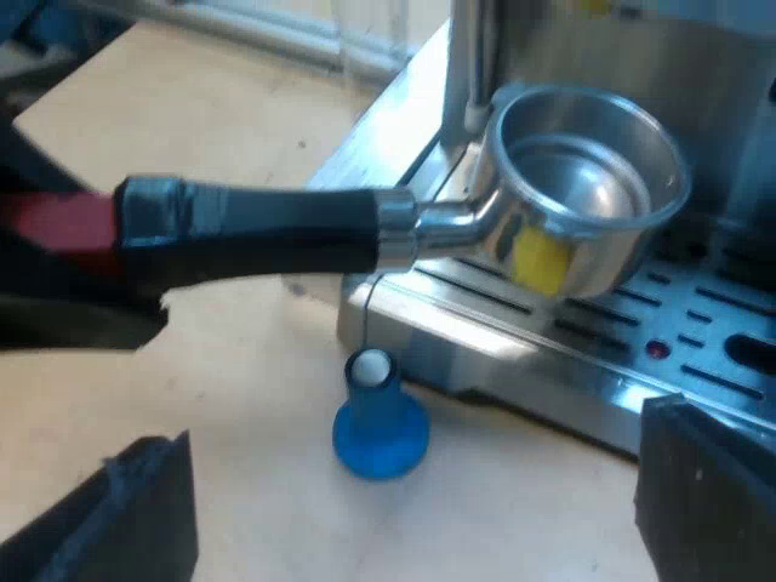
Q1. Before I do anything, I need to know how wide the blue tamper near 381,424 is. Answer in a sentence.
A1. The real-world width of the blue tamper near 381,424 is close to 4.6 cm.

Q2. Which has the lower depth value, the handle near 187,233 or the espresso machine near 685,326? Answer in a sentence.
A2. Of the handle near 187,233 and the espresso machine near 685,326, the shallower in depth is the handle.

